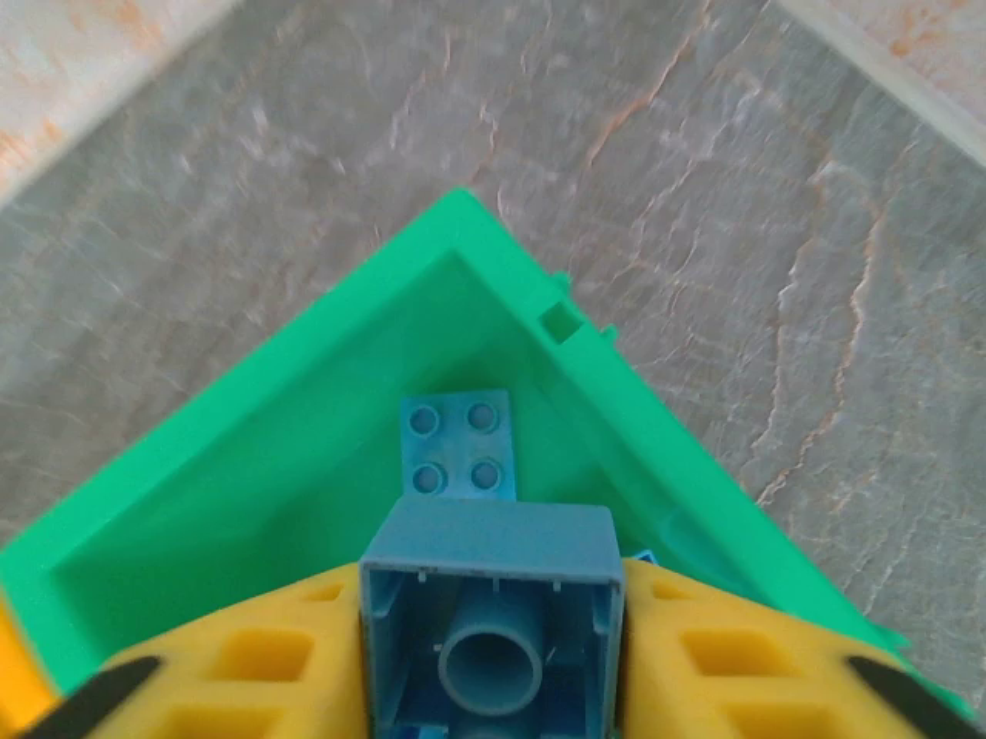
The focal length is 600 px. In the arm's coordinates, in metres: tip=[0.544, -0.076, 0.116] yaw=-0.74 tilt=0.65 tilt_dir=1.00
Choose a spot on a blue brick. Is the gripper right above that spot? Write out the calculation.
Blue brick: at (490, 616)
Going straight down, the gripper lands at: (501, 590)
Error right in the picture ≈ 0.001 m
Error up in the picture ≈ 0.001 m
Picture right, in the arm's axes = (cos(yaw), sin(yaw)) = (cos(-0.74), sin(-0.74)) = (0.738, -0.674)
Picture up, in the arm's axes = (-sin(yaw), cos(yaw)) = (0.674, 0.738)
Move = error right × picture right + error up × picture up = 0.001 × (0.738, -0.674) + 0.001 × (0.674, 0.738) = (0.001, 0.000) m
Target = tip + move = (0.544, -0.076) + (0.001, 0.000) = (0.545, -0.076) m
Length of the move = √(0.001² + 0.000²) = 0.001 m
Lined up (within 0.02 m)? 0.001 < 0.02, so yes
